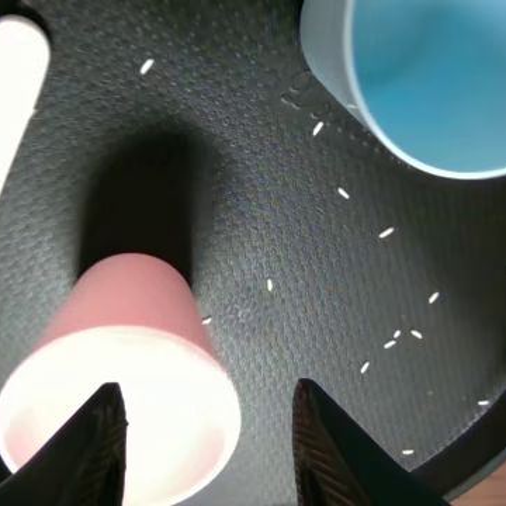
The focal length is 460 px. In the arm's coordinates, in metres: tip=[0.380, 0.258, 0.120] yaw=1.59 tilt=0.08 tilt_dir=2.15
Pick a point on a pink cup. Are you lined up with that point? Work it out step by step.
Pink cup: at (125, 336)
Spot straight below the gripper: (190, 225)
Error right in the image ≈ -0.022 m
Error up in the image ≈ -0.007 m
Image right, in the arm's axes = (cos(yaw), sin(yaw)) = (cos(1.59), sin(1.59)) = (-0.019, 1.000)
Image up, in the arm's axes = (-sin(yaw), cos(yaw)) = (-1.000, -0.019)
Move = error right × image right + error up × image up = -0.022 × (-0.019, 1.000) + (-0.007) × (-1.000, -0.019) = (0.007, -0.022) m
Goal = tip + move = (0.380, 0.258) + (0.007, -0.022) = (0.387, 0.236) m
Length of the move = √(0.007² + (-0.022)²) = 0.023 m
Lined up (within 0.02 m)? 0.023 ≥ 0.02, so no
